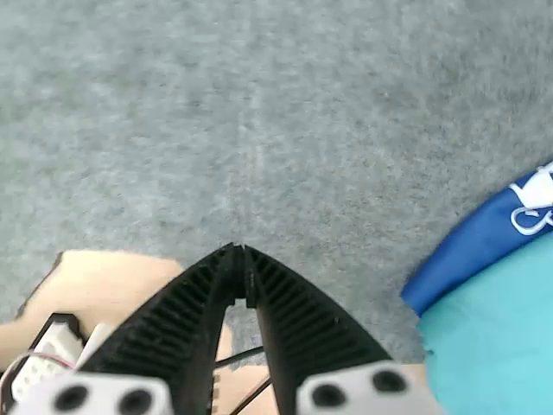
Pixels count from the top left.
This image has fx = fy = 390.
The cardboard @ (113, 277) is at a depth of 25.8 cm.
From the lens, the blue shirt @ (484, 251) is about 25.6 cm away.
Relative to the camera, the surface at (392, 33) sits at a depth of 22.0 cm.
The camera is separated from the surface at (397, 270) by 27.3 cm.
